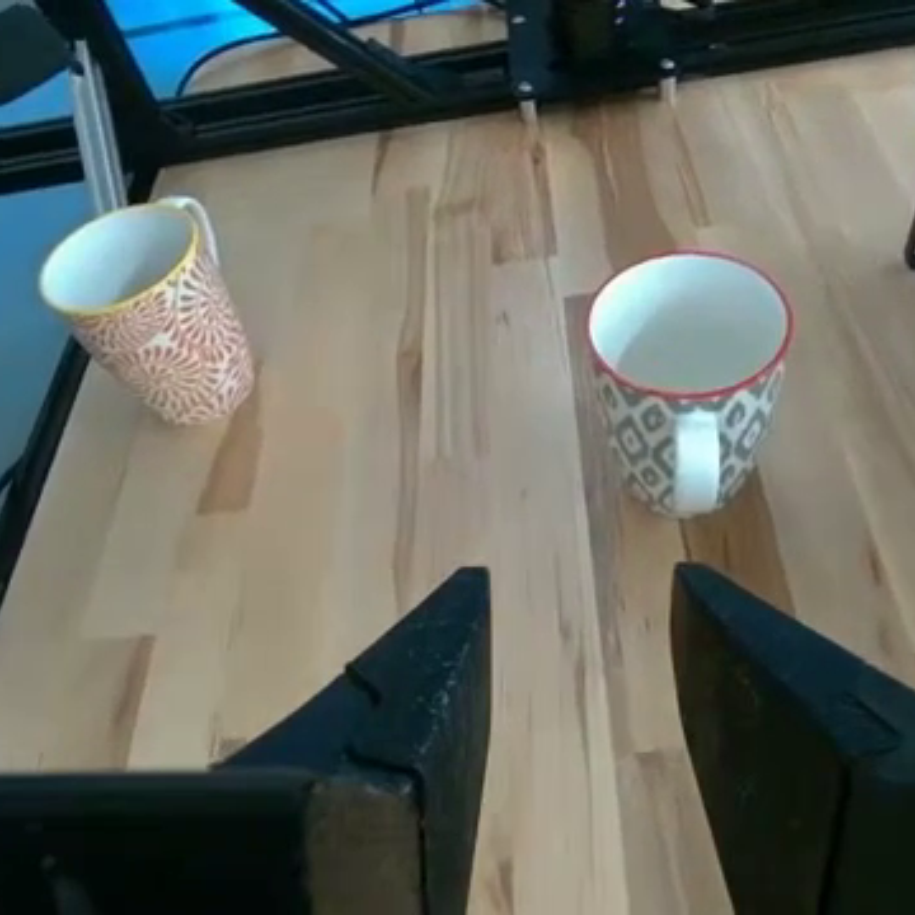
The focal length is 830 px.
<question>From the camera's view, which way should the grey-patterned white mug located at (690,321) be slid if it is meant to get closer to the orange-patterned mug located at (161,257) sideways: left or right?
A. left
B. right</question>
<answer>A</answer>
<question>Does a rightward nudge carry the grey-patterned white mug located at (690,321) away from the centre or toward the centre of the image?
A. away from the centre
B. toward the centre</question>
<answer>A</answer>
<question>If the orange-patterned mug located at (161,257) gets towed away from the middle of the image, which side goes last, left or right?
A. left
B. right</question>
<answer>B</answer>
